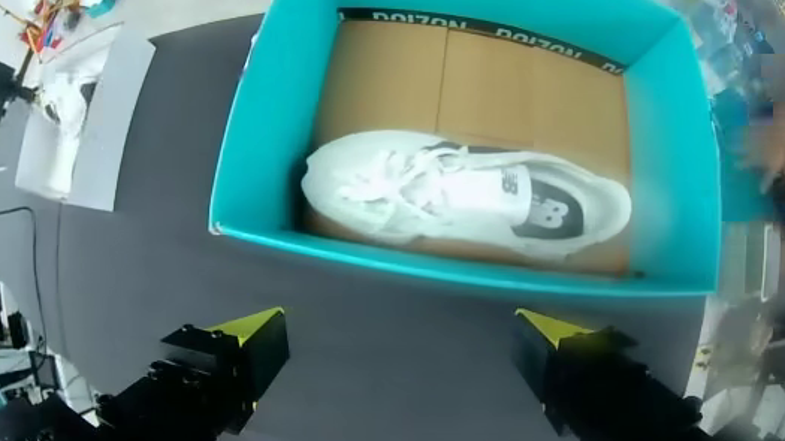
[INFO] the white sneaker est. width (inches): 3
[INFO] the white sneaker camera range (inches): 9
